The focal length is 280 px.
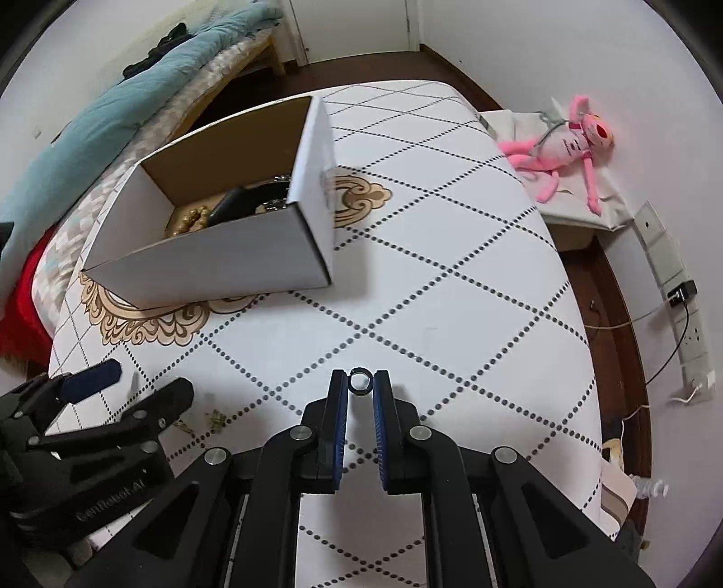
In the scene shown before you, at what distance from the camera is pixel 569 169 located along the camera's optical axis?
0.490 meters

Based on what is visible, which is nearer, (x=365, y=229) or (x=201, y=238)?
(x=201, y=238)

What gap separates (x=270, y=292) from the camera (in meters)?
0.172

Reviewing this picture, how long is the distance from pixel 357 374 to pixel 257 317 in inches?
3.03

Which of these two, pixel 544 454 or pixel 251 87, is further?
pixel 251 87

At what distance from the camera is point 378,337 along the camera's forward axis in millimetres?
152

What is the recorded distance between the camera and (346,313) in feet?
0.526

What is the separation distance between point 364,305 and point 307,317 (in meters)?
0.034

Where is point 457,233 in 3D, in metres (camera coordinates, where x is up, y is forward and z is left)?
(0.049, 0.172, -0.065)

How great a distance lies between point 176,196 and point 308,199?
195 millimetres

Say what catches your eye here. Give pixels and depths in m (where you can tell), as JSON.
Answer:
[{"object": "small black ring", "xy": [359, 381]}, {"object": "white patterned tabletop", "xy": [452, 272], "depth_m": 0.161}]

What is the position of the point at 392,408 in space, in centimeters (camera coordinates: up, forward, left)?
(-3.3, 8.6, -1.1)

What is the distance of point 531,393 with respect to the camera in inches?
4.96

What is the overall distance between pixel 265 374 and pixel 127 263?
11.1cm

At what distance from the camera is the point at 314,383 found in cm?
14.6

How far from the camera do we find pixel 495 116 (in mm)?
582

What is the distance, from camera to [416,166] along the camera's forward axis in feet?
0.666

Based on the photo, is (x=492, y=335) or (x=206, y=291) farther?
(x=206, y=291)
